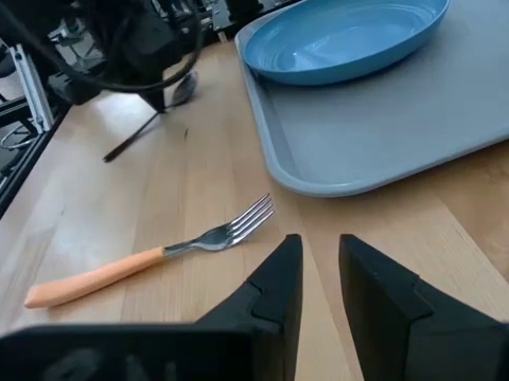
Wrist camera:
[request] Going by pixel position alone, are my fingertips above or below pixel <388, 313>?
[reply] above
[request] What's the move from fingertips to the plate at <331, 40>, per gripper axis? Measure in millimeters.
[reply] right by 39, then up by 82, then forward by 410
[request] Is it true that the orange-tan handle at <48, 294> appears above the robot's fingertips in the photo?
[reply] no
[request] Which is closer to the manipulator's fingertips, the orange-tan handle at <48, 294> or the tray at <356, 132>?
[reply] tray
